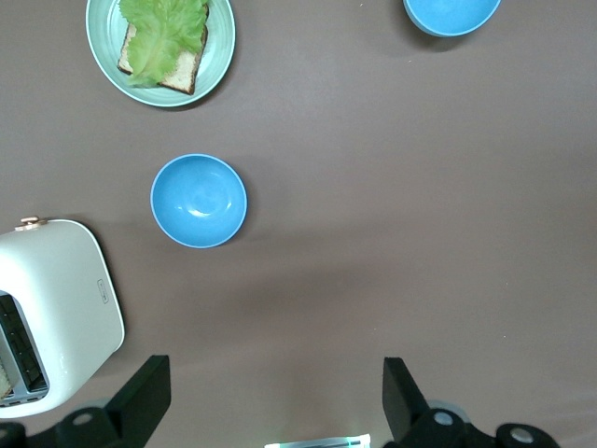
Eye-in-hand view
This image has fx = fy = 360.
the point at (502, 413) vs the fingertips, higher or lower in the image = lower
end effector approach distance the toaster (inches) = 11
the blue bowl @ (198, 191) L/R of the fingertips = left
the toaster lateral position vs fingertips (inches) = left by 11
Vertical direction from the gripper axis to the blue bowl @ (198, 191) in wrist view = up
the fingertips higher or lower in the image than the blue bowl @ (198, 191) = lower
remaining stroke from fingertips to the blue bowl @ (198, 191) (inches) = 16
